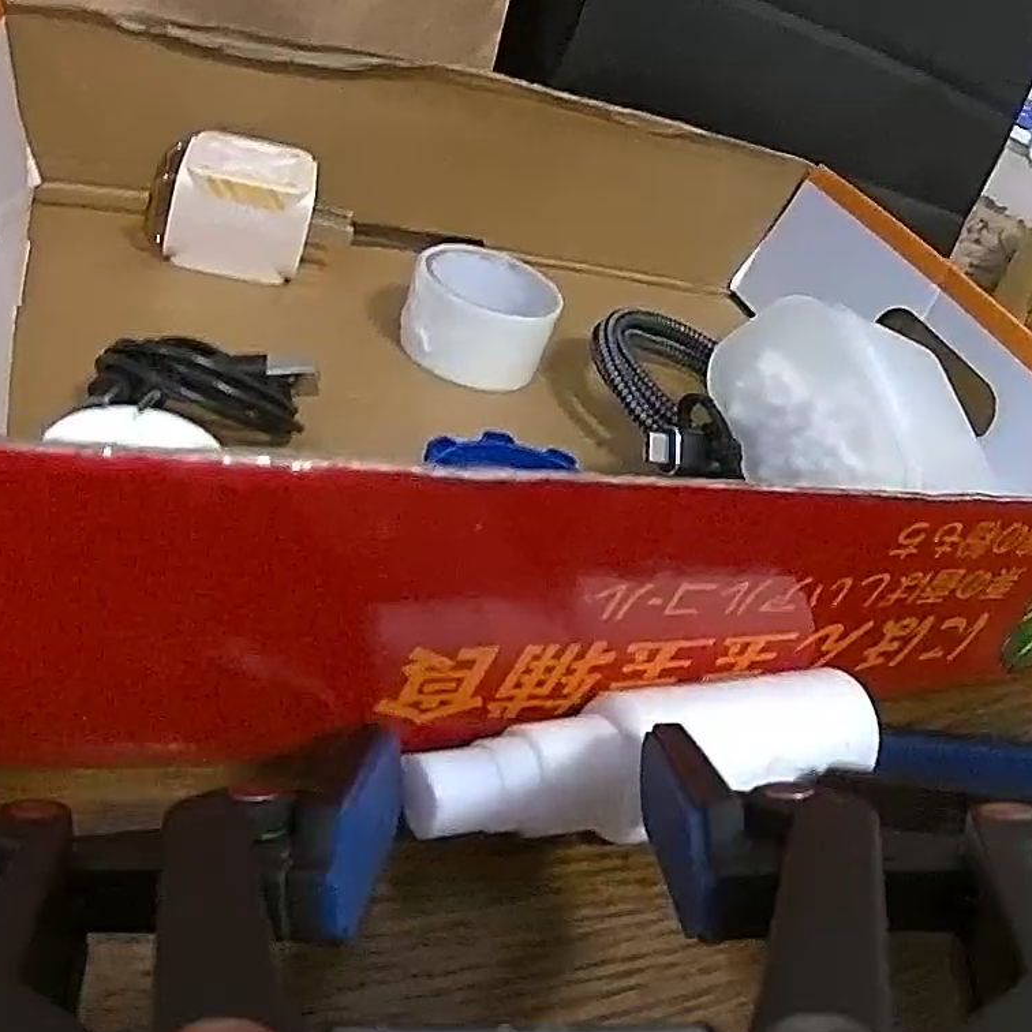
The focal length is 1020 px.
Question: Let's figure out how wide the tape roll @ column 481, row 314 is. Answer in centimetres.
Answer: 4.3 cm

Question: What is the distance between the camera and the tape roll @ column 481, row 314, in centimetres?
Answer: 28.2 cm

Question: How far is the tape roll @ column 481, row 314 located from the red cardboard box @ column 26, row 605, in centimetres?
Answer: 17.9 cm

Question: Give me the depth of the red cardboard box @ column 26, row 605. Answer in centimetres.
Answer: 12.5 cm

